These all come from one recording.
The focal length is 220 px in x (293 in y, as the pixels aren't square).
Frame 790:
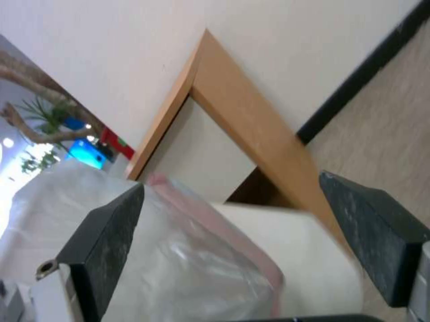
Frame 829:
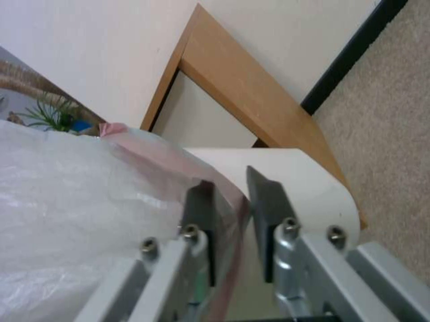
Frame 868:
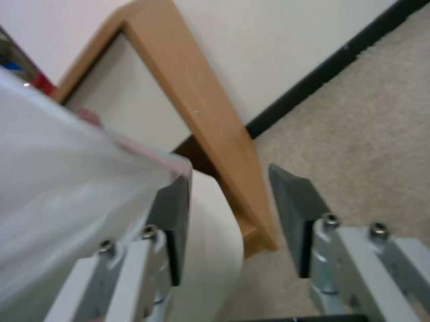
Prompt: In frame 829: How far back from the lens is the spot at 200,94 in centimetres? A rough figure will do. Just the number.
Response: 34

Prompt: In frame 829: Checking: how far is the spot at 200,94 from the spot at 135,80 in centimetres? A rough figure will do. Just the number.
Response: 43

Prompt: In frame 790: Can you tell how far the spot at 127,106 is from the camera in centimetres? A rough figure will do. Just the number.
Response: 74

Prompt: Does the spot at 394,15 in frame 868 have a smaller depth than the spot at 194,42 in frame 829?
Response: nope

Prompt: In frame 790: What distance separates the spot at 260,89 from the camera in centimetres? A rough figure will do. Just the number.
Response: 71

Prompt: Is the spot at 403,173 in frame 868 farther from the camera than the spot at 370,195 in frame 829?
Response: nope

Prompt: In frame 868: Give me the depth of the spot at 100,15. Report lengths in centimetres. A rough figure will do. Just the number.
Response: 61

